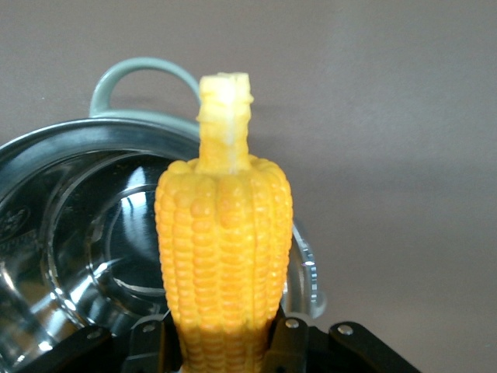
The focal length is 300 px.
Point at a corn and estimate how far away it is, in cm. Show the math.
Pixel: (225, 249)
Endpoints: (156, 223), (293, 223)
Size in pixels = 293 − 156 = 137 px
True size ≈ 4.9 cm
Distance from the camera = focal length × true size ÷ size in pixels = 300 × 4.9 ÷ 137 = 10.7 cm
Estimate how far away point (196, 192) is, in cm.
10.0
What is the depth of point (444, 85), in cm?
29.6
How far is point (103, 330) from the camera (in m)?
0.11
